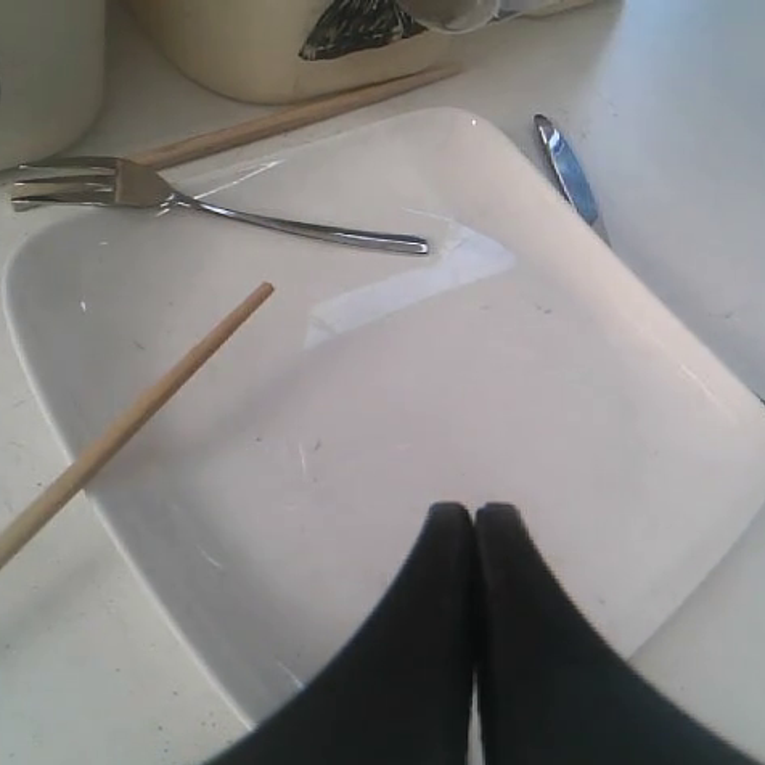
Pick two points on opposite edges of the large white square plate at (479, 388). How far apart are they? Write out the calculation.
True size ≈ 24.4 cm
Edge pixels: (89, 496), (693, 335)
Size in pixels = √((693 - 89)² + (496 - 335)²) = 625 px
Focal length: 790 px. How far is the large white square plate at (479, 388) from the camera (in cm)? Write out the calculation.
Depth = focal length × true size / size in pixels = 790 × 24.4 / 625 = 30.8 cm
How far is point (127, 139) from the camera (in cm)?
33.6
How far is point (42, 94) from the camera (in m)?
0.285
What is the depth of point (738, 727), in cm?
26.5
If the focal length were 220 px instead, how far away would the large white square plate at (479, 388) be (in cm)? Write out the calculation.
Depth = focal length × true size / size in pixels = 220 × 24.4 / 625 = 8.6 cm
